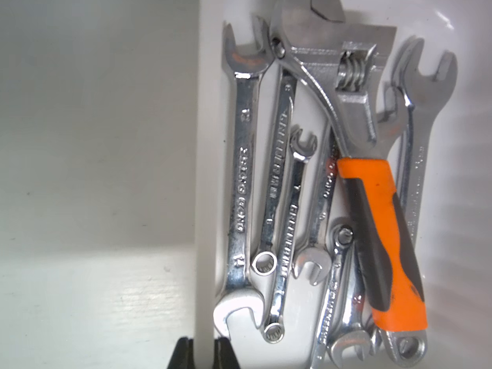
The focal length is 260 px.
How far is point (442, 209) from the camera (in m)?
0.156
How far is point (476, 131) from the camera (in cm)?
14.2
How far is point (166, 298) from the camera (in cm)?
14.8
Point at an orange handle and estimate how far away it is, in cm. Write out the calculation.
Location: (379, 236)
Edge pixels: (365, 159), (403, 332)
Size in the image = sqrt((403 - 365)**2 + (332 - 159)**2) = 177 px
Physical size ~ 9.2 cm
Depth = focal length * physical size / size in the image = 260 * 9.2 / 177 = 13.5 cm
